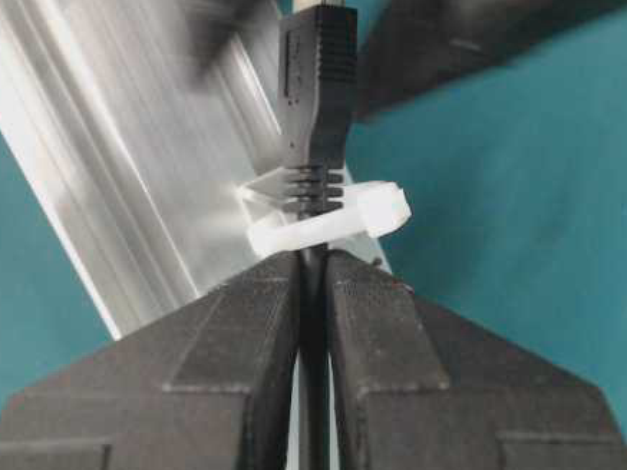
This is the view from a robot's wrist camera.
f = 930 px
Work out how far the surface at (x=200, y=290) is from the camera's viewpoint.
0.192 m.
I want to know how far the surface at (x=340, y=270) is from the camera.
0.141 m.
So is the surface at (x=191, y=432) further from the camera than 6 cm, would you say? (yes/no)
Yes.
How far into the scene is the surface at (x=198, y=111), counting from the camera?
0.185 m.
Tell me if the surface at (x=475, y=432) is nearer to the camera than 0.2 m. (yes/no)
Yes.
